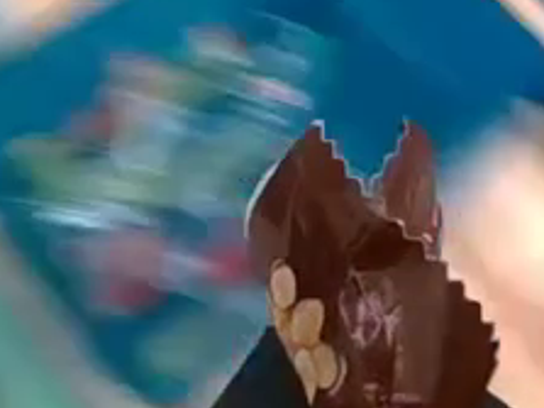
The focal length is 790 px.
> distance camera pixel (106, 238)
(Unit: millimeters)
In camera coordinates, pixel (106, 238) has a depth of 390 mm.
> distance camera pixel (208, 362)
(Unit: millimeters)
In camera coordinates, pixel (208, 362) has a depth of 366 mm.
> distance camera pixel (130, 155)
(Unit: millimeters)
In camera coordinates, pixel (130, 155) has a depth of 411 mm.
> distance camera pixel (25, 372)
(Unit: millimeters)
In camera coordinates, pixel (25, 372) has a depth of 376 mm.
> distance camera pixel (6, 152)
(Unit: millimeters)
In camera coordinates, pixel (6, 152) has a depth of 412 mm.
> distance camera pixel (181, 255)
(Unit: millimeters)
In camera coordinates, pixel (181, 255) has a depth of 394 mm.
